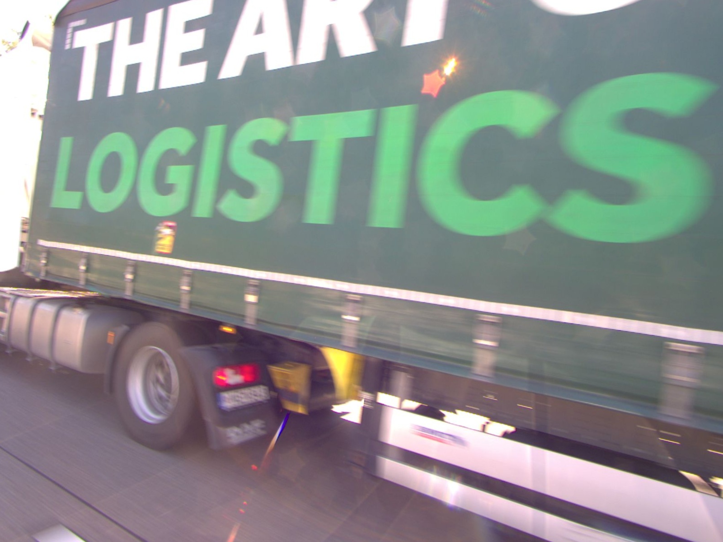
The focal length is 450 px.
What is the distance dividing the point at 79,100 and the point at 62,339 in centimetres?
238

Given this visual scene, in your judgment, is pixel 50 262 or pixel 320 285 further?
pixel 50 262

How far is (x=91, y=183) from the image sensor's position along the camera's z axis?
3992 millimetres

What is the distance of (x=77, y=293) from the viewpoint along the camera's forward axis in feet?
15.4

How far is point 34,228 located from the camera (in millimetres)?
4492

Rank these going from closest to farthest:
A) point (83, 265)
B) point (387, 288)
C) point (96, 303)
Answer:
point (387, 288) → point (83, 265) → point (96, 303)

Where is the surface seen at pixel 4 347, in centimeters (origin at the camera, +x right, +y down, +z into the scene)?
(-389, 81, 465)

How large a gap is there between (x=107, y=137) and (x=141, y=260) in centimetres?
122

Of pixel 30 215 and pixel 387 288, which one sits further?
pixel 30 215

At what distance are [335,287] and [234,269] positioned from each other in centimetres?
84

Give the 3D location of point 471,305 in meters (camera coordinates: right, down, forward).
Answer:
(0.54, 0.17, 2.23)

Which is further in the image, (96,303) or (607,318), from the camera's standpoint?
(96,303)

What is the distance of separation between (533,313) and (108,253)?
3444 millimetres

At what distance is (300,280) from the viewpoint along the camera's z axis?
9.19ft

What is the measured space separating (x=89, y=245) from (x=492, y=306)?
3.55 metres

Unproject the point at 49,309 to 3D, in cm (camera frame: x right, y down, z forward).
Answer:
(-315, 37, 434)

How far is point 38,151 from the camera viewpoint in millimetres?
4554

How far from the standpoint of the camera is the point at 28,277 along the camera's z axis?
455 centimetres

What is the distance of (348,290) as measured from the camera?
2.61 m

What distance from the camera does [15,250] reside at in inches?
183

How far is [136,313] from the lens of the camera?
432 centimetres

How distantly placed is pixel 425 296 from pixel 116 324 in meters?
2.91

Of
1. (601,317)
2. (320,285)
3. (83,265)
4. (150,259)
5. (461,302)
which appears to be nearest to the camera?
(601,317)
